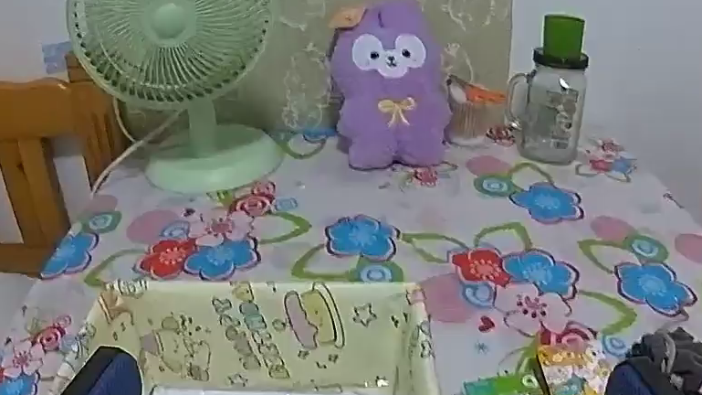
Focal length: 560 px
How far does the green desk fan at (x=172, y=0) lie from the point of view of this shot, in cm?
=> Its depth is about 50.0 centimetres.
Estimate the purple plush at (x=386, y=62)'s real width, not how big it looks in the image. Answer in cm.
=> About 13.0 centimetres across.
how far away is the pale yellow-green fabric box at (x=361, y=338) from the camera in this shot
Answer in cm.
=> It's 34.3 centimetres away.
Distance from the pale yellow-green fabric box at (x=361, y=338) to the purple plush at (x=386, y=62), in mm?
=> Somewhere around 427 millimetres.
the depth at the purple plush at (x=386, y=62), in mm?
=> Roughly 686 millimetres.
